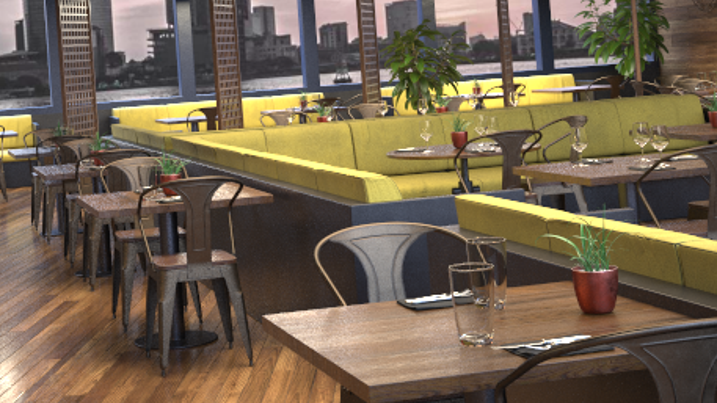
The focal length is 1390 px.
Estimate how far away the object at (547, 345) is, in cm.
308.0
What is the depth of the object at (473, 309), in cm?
318.4
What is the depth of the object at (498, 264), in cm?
359.2
